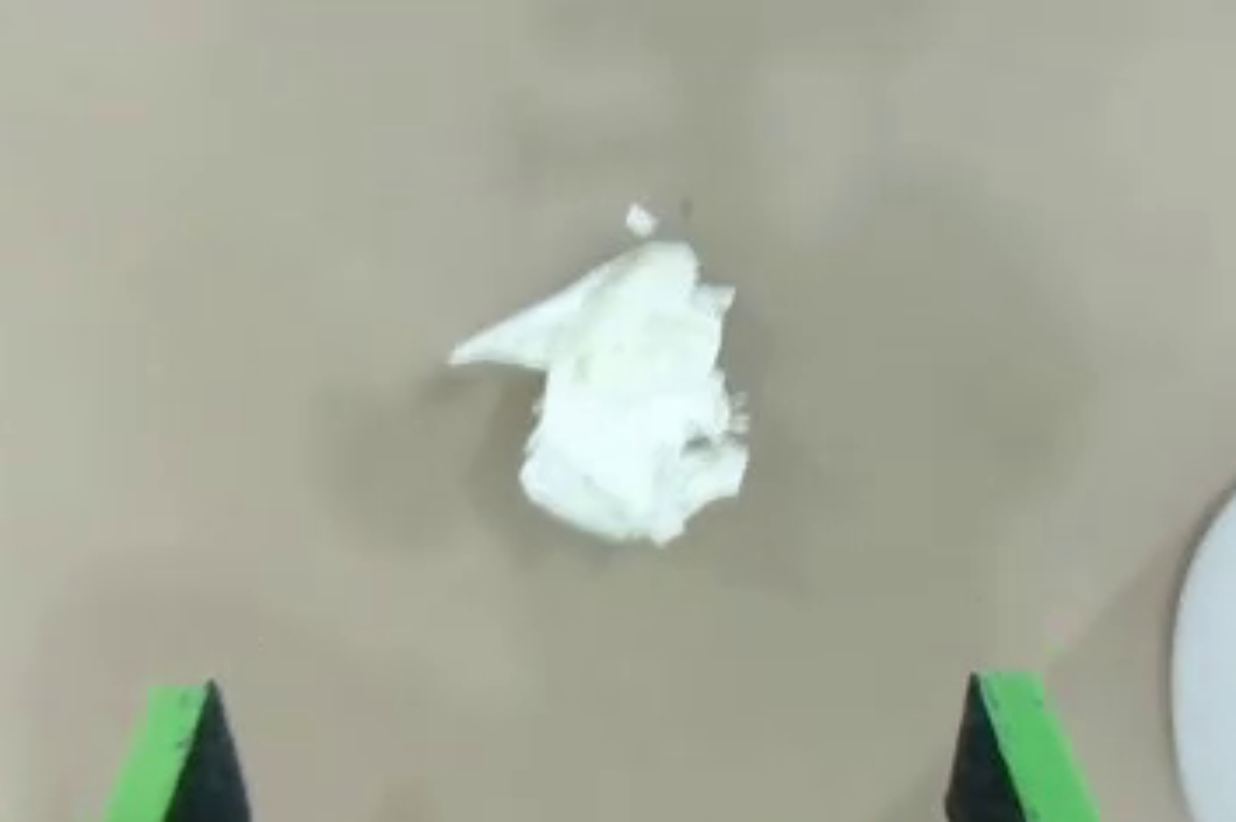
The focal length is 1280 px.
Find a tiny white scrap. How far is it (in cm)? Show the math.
Location: (642, 421)
Edges: (569, 288), (697, 509)
Apparent size = √((697 − 569)² + (509 − 288)²) = 255 px
Physical size ≈ 5.4 cm
Distance = focal length × physical size ÷ apparent size = 1280 × 5.4 ÷ 255 = 27.1 cm
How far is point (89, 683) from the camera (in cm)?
29.5
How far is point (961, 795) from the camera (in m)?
0.135
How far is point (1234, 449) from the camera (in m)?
0.293
